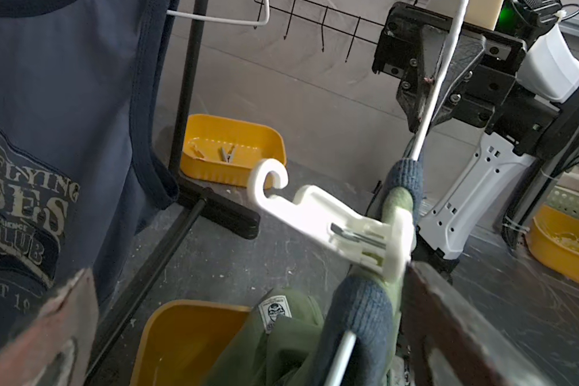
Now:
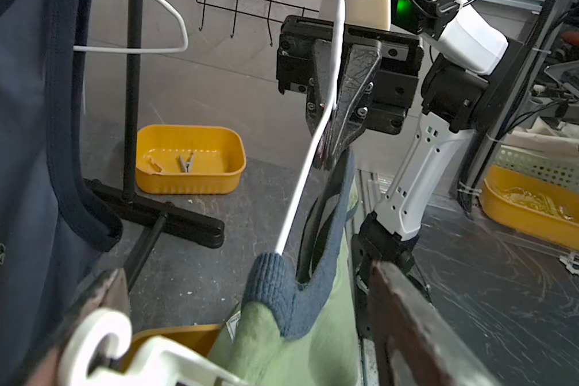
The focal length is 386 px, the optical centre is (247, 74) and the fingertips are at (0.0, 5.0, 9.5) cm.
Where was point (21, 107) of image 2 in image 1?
[115, 59]
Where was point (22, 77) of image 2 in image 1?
[119, 32]
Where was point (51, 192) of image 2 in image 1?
[128, 141]
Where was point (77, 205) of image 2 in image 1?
[147, 159]
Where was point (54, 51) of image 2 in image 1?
[150, 12]
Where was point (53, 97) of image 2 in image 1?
[143, 53]
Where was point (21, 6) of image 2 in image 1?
out of view
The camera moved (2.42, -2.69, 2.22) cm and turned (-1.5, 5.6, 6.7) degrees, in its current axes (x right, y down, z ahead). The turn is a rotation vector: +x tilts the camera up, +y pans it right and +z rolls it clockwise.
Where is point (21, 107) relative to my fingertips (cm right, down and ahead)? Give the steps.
In image 1: (115, 59)
Lens distortion: small
With the camera's turn undone = (115, 59) rotated by (1.5, -5.6, -6.7) degrees = (70, 66)
Shift in x = 70 - 21 = 49 px
Pixels from centre = 70 - 247 = -177 px
Depth = (focal length × move right - pixels from centre × move ahead) / shift = (386 × 2.42 - (-177) × 2.22) / 49 = (934.12 - (-392.94)) / 49 = 1327.06 / 49 = 27.1 cm
Right of the camera = (x - centre x) × depth / focal length = (21 - 247) × 27.1 / 386 = -15.9 cm
Down from the camera = (y - centre y) × depth / focal length = (107 - 74) × 27.1 / 386 = 2.3 cm
From the fingertips = (right, down, depth) - fingertips = (-15.9, 2.3, 27.1) - (0.0, 5.0, 9.5) = (-15.9, -2.7, 17.6) cm
Is that point where the fingertips would close? no
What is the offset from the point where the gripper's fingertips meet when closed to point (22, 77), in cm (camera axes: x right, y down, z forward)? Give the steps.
In image 1: (119, 32)
Lens distortion: small
With the camera's turn undone = (119, 32) rotated by (1.5, -5.6, -6.7) degrees = (70, 38)
Shift in x = 70 - 22 = 48 px
Pixels from centre = 70 - 247 = -177 px
Depth = (focal length × move right - pixels from centre × move ahead) / shift = (386 × 2.42 - (-177) × 2.22) / 48 = (934.12 - (-392.94)) / 48 = 1327.06 / 48 = 27.6 cm
Right of the camera = (x - centre x) × depth / focal length = (22 - 247) × 27.6 / 386 = -16.1 cm
Down from the camera = (y - centre y) × depth / focal length = (77 - 74) × 27.6 / 386 = 0.2 cm
From the fingertips = (right, down, depth) - fingertips = (-16.1, 0.2, 27.6) - (0.0, 5.0, 9.5) = (-16.1, -4.8, 18.1) cm
Is that point where the fingertips would close? no
